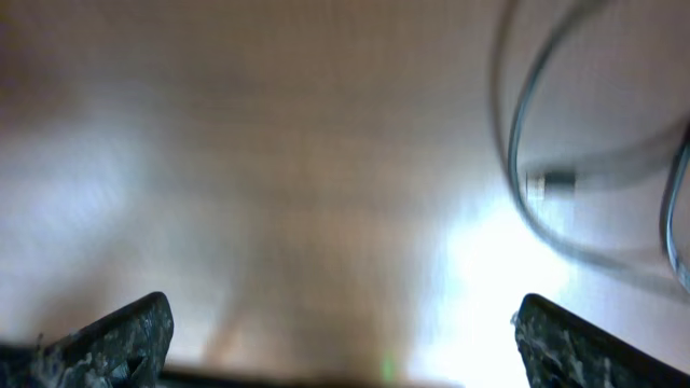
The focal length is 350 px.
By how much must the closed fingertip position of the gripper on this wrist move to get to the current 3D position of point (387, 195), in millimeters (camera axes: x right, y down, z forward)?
(38, -32, 194)

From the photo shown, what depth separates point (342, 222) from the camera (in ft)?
1.003

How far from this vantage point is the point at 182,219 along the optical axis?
0.326 meters

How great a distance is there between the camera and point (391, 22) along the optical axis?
22.9 centimetres

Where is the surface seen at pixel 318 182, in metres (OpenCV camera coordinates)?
(-0.019, -0.008, 0.291)

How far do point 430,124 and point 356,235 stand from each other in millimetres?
116

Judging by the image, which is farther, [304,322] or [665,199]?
[304,322]

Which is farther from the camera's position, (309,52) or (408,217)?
(408,217)

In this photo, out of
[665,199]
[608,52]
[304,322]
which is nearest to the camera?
[608,52]

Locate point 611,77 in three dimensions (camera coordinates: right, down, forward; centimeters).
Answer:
(17.8, -7.6, 22.8)

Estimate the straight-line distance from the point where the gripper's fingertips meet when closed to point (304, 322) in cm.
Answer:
29.8

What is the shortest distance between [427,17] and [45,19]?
275 mm

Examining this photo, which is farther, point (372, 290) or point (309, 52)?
point (372, 290)

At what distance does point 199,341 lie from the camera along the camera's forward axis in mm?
409

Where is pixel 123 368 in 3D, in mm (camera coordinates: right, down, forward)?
(-49, 39, 78)

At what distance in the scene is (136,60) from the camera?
261 millimetres

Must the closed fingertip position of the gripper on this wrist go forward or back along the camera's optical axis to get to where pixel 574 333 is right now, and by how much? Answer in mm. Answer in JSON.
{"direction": "back", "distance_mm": 22}

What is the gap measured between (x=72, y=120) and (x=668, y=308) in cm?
54.1

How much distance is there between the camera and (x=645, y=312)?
31.2 centimetres

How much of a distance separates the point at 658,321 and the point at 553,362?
34.7 cm

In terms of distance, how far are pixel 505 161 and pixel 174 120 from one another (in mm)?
261

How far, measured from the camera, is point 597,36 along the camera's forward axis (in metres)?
0.218

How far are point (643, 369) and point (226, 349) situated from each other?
427 mm

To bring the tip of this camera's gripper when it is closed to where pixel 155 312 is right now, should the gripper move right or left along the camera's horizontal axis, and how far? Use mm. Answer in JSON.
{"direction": "left", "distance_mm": 46}

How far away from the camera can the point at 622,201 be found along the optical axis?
266 mm

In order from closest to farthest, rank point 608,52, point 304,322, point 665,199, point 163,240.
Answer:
point 608,52 → point 665,199 → point 163,240 → point 304,322

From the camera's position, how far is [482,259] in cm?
30.7
